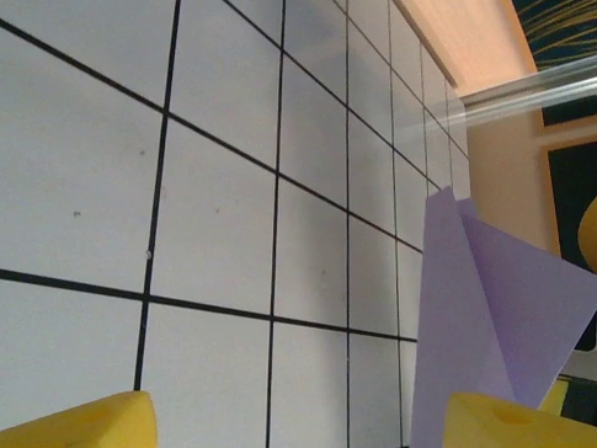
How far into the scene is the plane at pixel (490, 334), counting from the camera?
202 millimeters
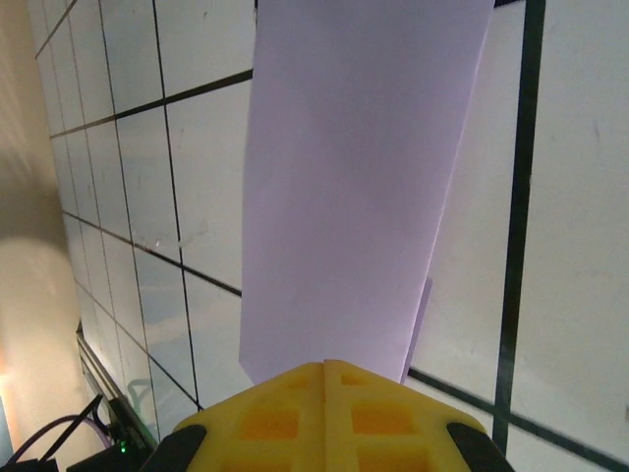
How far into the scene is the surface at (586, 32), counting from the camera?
74 millimeters
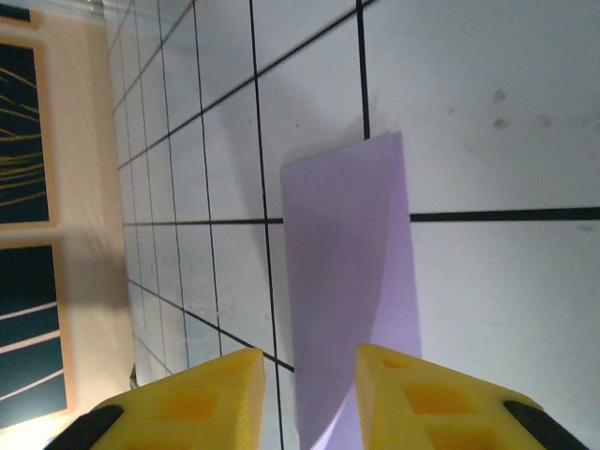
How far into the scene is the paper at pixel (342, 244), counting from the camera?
198 millimeters
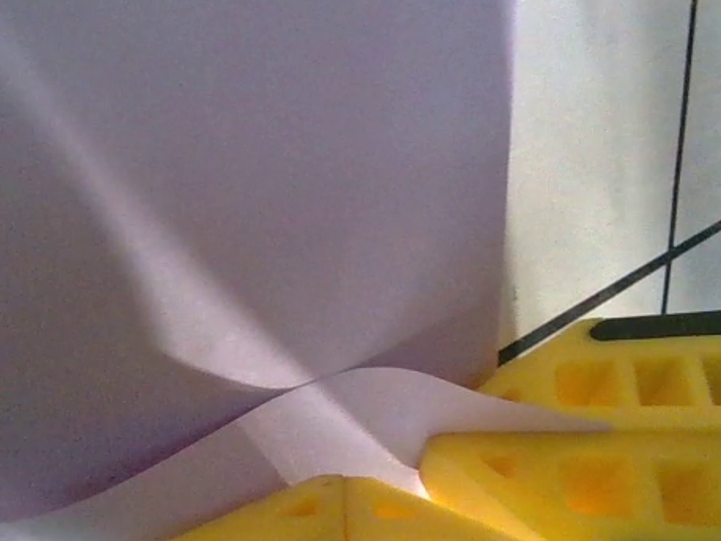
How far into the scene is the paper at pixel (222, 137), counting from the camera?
79 millimeters
